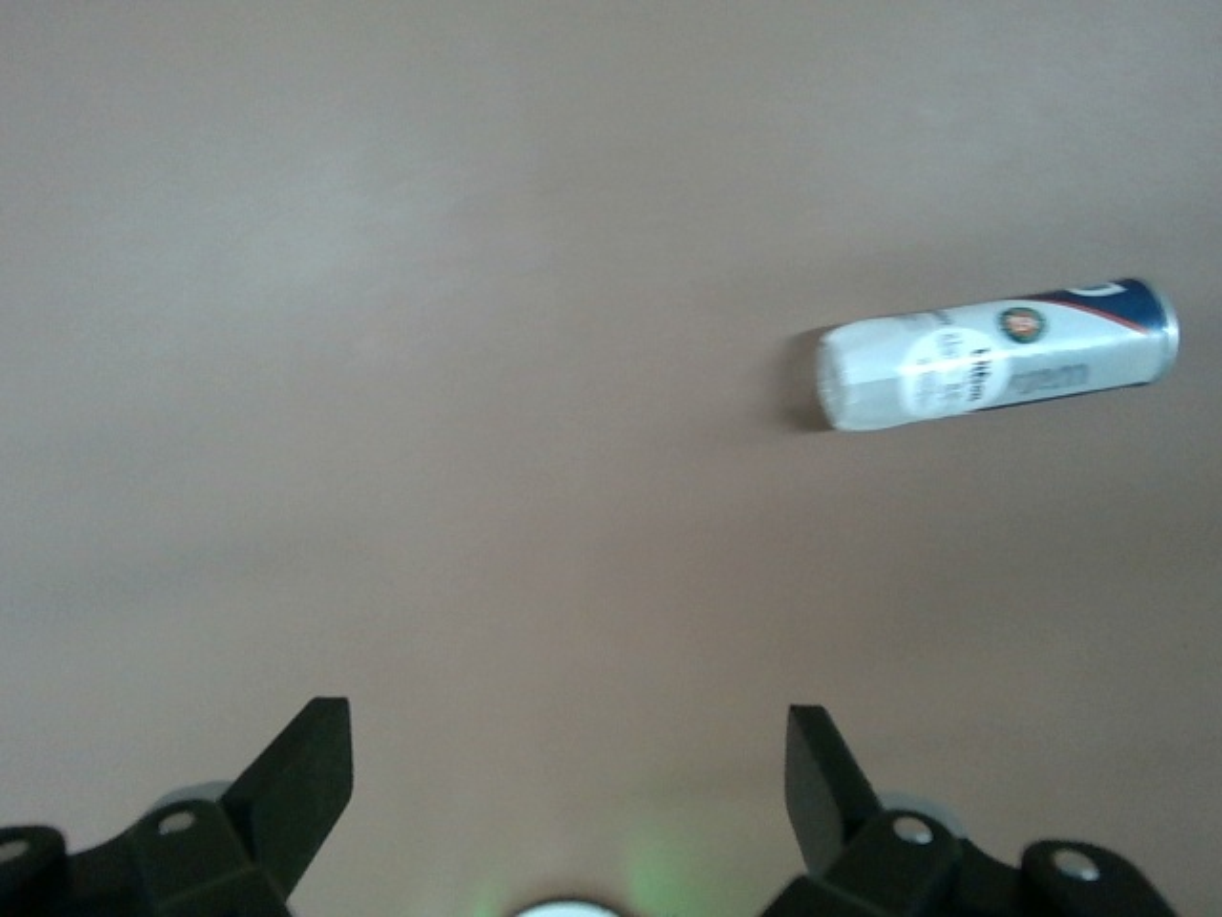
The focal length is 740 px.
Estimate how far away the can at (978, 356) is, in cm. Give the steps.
Physical size ≈ 23.0 cm
Endpoints: (815, 384), (1177, 322)
Size in the image = √((1177 − 815)² + (384 − 322)²) = 367 px
Depth = focal length × physical size ÷ size in the image = 740 × 23.0 ÷ 367 = 46.4 cm
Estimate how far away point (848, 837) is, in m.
0.11
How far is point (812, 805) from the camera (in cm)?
13.0
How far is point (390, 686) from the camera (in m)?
0.61
